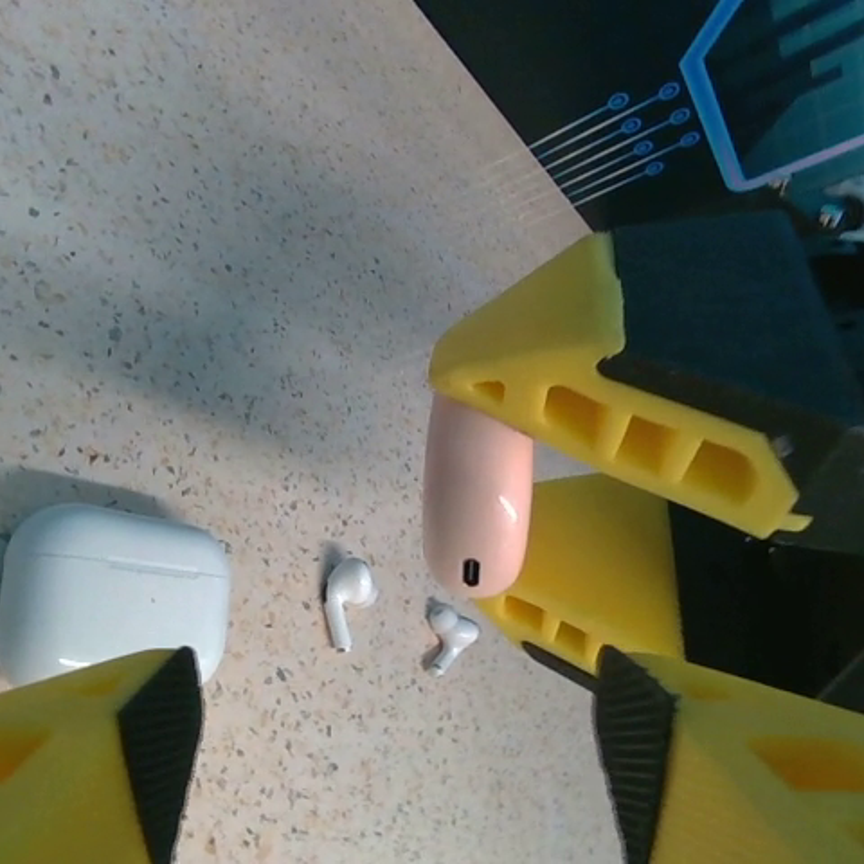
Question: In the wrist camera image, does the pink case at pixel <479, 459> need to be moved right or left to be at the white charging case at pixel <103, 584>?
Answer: Left.

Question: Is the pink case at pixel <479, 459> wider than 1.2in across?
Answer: No.

